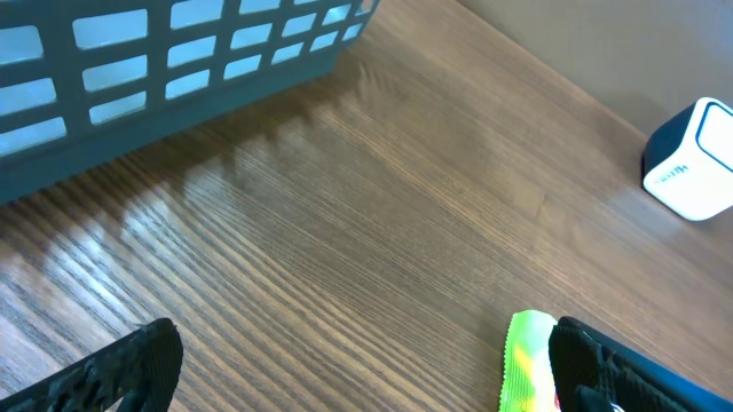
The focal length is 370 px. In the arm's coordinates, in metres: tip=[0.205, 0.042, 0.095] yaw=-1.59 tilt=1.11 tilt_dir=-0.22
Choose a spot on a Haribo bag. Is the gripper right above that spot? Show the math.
Haribo bag: pixel (529, 361)
Spot straight below the gripper: (276, 398)
Gap right in the picture ~ 0.150 m
Gap up in the picture ~ 0.028 m
Picture right, in the arm's axes = (cos(yaw), sin(yaw)) = (cos(-1.59), sin(-1.59)) = (-0.019, -1.000)
Picture up, in the arm's axes = (-sin(yaw), cos(yaw)) = (1.000, -0.019)
Move = gap right * picture right + gap up * picture up = 0.150 * (-0.019, -1.000) + 0.028 * (1.000, -0.019) = (0.025, -0.151) m
New position = tip + move = (0.205, 0.042) + (0.025, -0.151) = (0.230, -0.109) m
Distance to move = sqrt(0.025**2 + (-0.151)**2) = 0.153 m
Lined up (within 0.02 m)? 0.153 >= 0.02, so no
